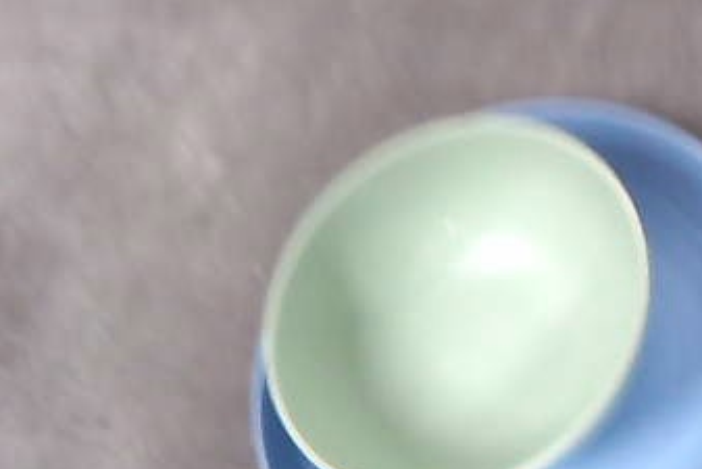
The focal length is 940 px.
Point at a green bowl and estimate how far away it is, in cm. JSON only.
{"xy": [457, 307], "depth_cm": 36.6}
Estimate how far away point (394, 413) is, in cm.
35.5
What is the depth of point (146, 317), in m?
0.448
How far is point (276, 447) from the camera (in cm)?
36.5
